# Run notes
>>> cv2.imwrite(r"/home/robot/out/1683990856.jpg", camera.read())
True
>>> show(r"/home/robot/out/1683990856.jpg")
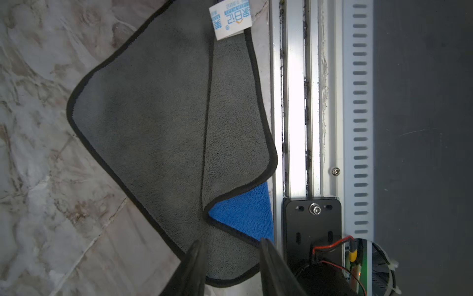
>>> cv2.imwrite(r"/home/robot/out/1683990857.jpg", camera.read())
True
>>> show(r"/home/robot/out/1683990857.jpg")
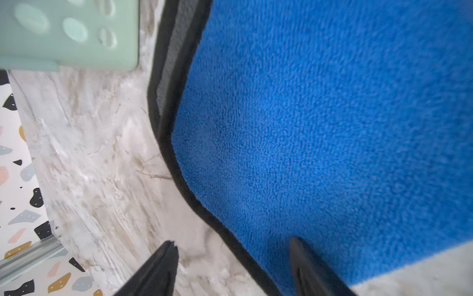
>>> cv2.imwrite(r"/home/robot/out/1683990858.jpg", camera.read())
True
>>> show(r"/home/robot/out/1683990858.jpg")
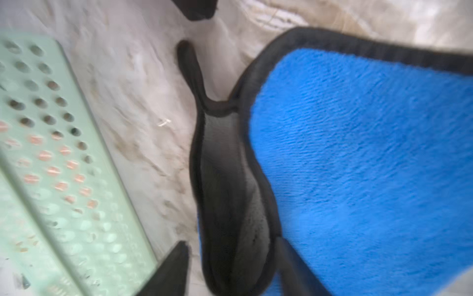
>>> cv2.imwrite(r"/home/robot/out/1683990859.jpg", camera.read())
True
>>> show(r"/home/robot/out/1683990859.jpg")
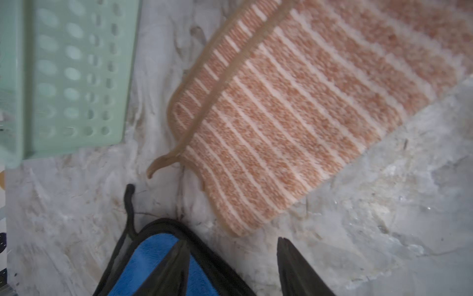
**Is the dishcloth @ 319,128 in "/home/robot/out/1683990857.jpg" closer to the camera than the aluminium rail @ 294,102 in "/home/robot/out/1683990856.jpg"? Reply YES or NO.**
YES

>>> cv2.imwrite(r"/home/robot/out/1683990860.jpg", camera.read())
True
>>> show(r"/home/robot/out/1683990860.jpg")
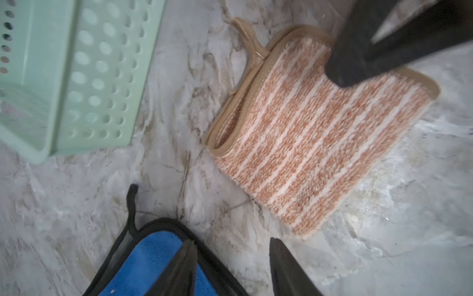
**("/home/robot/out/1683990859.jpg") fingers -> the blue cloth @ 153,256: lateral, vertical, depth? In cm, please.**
left 8.1 cm; down 7.4 cm; forward 4.1 cm

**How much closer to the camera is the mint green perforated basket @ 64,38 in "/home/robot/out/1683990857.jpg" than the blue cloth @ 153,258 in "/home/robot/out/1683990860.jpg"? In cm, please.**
10.2 cm

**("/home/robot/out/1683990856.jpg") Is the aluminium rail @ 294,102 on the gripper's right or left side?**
right

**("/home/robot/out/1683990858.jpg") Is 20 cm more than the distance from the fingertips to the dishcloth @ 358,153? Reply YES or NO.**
YES

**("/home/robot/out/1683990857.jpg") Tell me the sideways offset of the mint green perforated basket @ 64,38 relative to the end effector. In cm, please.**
left 7.8 cm

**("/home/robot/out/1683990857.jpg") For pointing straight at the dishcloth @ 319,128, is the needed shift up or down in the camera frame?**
up

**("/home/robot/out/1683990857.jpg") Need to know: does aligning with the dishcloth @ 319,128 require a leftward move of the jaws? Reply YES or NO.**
NO

